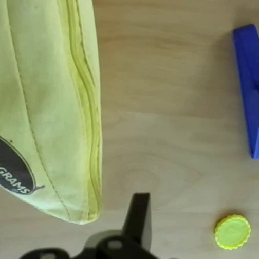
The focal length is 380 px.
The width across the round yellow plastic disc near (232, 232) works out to 32 millimetres.
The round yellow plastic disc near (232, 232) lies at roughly 317 millimetres from the camera.
